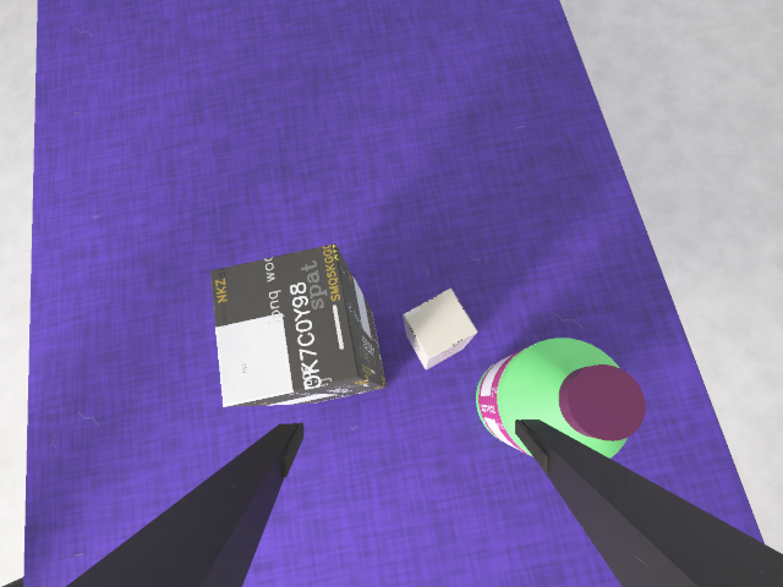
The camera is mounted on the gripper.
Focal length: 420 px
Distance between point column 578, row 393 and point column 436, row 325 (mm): 91
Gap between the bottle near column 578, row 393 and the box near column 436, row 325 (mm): 24
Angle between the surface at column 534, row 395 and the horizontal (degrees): 57
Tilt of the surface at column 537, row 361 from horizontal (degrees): 57
